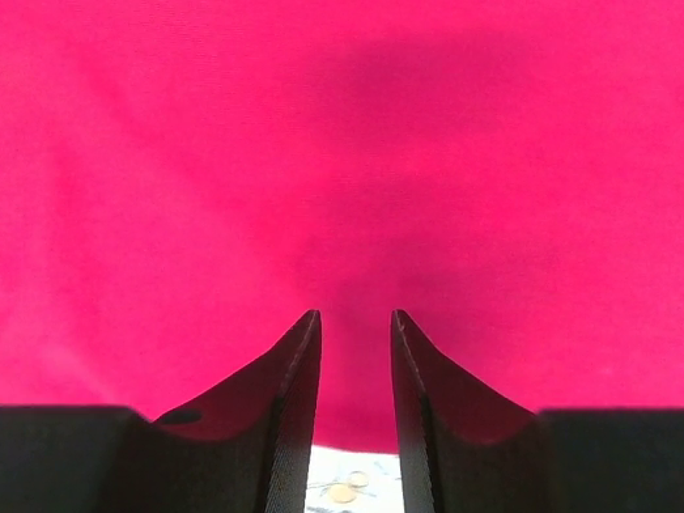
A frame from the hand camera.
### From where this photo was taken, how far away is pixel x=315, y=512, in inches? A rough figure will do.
Around 8 inches.

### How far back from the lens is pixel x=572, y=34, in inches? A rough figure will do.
Roughly 5 inches.

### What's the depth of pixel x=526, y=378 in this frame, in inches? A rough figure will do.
It's about 7 inches away.

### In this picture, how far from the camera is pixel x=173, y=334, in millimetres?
Looks like 194 millimetres.

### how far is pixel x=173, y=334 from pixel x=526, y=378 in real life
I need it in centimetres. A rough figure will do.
13 centimetres

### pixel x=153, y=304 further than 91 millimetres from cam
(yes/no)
yes

